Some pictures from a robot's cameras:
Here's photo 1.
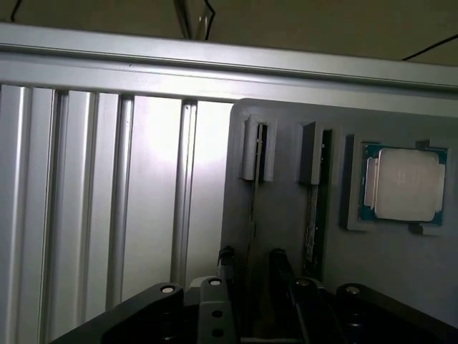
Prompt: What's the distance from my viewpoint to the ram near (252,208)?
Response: about 0.167 m

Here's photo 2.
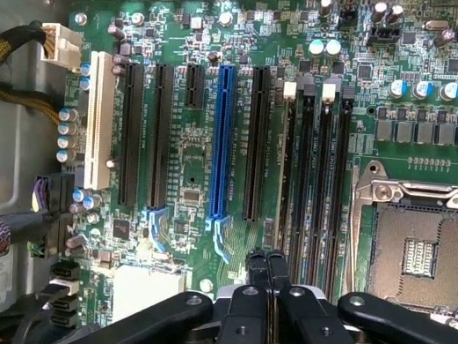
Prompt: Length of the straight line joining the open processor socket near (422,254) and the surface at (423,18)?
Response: about 0.129 m

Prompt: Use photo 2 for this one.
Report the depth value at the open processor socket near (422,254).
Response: about 0.190 m

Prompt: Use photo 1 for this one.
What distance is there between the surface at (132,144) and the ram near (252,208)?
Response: about 0.085 m

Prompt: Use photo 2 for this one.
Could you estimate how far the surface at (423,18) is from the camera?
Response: about 0.182 m

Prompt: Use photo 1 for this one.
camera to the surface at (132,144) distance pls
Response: about 0.177 m

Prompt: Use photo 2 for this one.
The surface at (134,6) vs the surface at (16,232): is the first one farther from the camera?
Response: yes

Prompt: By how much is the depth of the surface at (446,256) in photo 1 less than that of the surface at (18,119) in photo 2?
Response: 0.033 m

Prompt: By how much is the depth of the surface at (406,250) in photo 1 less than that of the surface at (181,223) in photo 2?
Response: 0.045 m

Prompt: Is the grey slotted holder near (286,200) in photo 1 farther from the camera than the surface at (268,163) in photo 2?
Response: no

